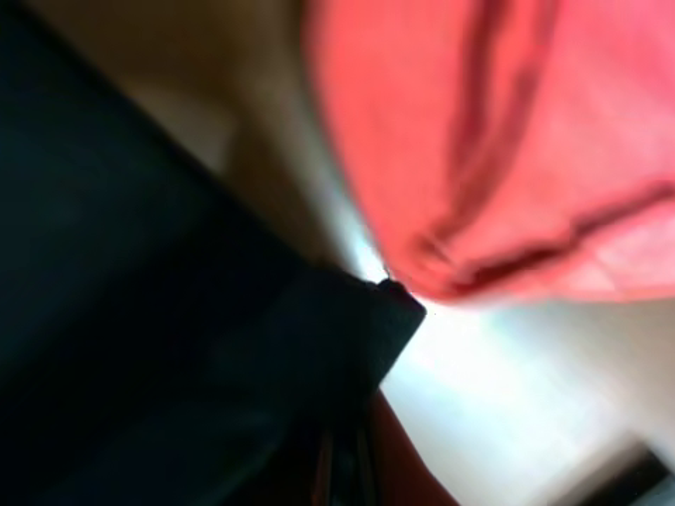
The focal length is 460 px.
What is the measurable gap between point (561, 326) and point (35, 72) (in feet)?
0.676

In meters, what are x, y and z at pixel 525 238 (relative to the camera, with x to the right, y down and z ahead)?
(0.066, -0.005, 0.160)

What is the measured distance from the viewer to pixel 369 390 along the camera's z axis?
0.085 m

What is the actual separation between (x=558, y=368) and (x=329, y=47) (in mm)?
169

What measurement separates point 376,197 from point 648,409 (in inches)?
7.60

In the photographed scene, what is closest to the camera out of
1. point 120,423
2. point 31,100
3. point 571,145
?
point 31,100

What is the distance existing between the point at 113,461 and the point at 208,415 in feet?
0.144

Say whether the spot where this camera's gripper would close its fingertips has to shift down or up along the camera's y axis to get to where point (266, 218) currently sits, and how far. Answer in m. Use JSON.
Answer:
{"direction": "up", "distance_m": 0.046}

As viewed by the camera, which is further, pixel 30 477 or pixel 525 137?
pixel 30 477

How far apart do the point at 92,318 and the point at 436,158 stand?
0.126m

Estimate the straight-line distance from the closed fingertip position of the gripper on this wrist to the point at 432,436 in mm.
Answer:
130

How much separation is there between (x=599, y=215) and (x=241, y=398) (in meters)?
0.148

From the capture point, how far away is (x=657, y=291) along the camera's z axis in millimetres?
184

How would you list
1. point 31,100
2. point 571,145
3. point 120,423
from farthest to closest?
point 120,423, point 571,145, point 31,100

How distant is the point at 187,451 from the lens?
0.585 ft

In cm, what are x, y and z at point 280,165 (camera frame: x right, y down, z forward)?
(-1.8, -2.7, 14.3)

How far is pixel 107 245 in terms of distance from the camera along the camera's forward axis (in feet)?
0.476

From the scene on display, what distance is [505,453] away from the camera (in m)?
0.222

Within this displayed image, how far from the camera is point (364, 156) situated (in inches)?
5.42

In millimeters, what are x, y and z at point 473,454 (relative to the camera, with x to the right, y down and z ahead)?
(65, 97, 218)

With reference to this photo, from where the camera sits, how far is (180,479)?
18.2cm

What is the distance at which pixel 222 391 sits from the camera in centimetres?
16.9

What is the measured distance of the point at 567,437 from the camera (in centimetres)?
22.6

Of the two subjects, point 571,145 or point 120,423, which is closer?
point 571,145

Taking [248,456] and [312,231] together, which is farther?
[248,456]

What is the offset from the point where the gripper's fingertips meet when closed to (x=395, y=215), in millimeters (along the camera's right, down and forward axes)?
(19, -47, 54)

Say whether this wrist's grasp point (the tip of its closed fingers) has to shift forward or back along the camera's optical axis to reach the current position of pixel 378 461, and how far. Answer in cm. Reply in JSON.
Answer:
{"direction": "back", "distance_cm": 3.2}
